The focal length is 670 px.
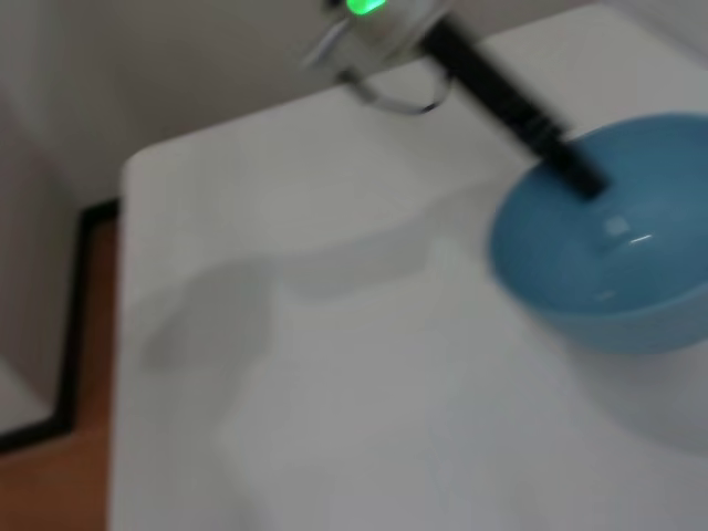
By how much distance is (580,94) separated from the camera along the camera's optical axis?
623 mm

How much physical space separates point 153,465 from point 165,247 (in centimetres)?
22.6

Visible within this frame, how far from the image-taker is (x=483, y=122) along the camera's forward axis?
627 millimetres

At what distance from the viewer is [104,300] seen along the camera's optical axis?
1.433m

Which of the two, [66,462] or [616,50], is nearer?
[616,50]

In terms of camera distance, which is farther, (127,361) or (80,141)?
(80,141)

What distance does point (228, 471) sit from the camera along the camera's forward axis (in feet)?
1.371

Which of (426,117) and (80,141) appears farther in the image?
(80,141)

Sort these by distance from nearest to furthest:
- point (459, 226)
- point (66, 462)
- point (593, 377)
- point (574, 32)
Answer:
1. point (593, 377)
2. point (459, 226)
3. point (574, 32)
4. point (66, 462)

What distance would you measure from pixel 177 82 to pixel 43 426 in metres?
0.706

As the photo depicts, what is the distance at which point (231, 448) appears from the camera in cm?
43.2

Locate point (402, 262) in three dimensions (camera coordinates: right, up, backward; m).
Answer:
(0.032, 0.003, -0.521)

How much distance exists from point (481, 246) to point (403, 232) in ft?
0.221

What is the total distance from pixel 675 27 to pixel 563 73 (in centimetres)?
12.8

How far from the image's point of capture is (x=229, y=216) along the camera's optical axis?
61.6 cm

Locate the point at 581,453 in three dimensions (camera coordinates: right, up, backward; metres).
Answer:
(0.123, -0.104, -0.377)

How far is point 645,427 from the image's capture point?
379 mm

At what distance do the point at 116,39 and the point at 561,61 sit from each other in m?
0.933

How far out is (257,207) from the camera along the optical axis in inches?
24.27

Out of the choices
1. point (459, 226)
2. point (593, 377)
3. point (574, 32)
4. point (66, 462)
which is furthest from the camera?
point (66, 462)

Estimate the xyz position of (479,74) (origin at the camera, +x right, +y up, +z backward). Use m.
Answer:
(0.069, 0.112, -0.391)

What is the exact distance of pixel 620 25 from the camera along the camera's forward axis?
69.6cm

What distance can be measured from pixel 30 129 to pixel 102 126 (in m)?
0.140
